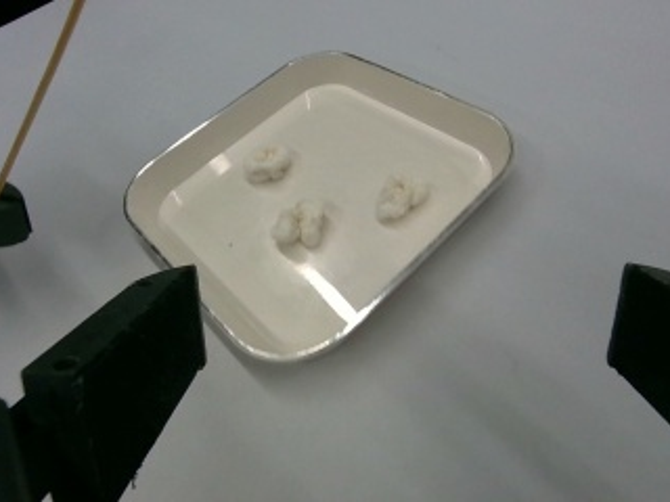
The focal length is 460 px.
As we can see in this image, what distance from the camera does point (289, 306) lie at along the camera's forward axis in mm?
191

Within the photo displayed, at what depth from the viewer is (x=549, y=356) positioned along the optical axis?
0.156 metres

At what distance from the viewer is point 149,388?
0.074 meters

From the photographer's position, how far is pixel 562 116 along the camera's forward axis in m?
0.219

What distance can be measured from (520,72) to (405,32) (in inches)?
3.37

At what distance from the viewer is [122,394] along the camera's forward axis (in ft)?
0.221

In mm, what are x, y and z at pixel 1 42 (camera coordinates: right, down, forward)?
(-296, -185, 421)

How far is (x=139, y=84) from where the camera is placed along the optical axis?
1.081 ft

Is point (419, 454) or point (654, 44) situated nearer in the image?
point (419, 454)

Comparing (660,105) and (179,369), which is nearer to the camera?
(179,369)

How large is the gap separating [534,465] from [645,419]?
0.038 m

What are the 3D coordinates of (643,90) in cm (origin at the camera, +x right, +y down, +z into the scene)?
(15.5, -8.0, 21.7)

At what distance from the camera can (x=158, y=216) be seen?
0.789ft

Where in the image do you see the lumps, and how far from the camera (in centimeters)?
(300, 222), 20.5 centimeters

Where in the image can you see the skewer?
(36, 101)

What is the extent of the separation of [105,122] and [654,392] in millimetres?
333

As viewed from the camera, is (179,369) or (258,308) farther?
(258,308)

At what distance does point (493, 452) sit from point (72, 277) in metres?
0.210

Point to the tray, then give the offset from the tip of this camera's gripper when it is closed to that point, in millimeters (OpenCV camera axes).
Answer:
(490, 126), offset (55, -63, 92)

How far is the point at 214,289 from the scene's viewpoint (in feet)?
0.677
